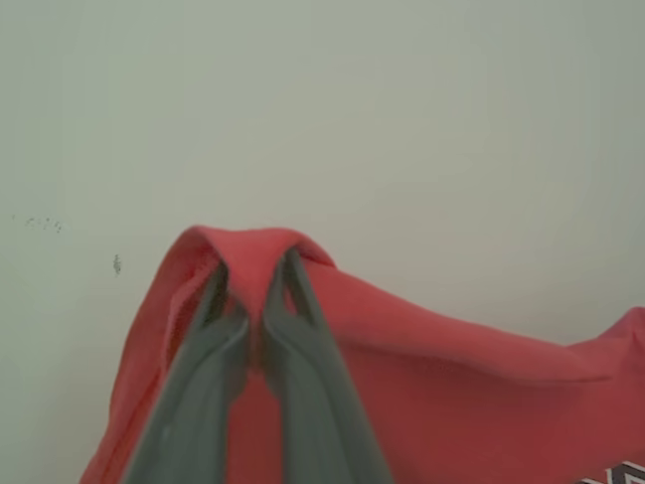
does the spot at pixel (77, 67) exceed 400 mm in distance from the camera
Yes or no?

no

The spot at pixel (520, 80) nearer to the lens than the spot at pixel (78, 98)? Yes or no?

no

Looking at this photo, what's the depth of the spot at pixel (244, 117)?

226 mm

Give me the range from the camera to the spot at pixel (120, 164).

204 mm

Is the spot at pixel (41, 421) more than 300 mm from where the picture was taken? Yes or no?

no

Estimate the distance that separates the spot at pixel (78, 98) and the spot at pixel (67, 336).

108 mm

